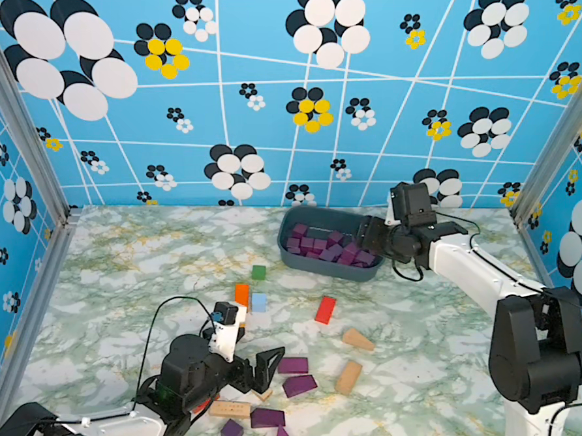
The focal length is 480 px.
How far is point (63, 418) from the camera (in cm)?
50.2
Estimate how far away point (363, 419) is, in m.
0.893
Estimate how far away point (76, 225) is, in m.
1.211
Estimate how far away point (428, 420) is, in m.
0.892
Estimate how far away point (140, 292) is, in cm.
107.9
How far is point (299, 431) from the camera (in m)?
0.880
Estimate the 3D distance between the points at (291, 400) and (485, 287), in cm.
44.3
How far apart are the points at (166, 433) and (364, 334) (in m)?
0.496
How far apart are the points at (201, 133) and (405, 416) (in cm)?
73.8
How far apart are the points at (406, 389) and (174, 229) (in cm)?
64.8
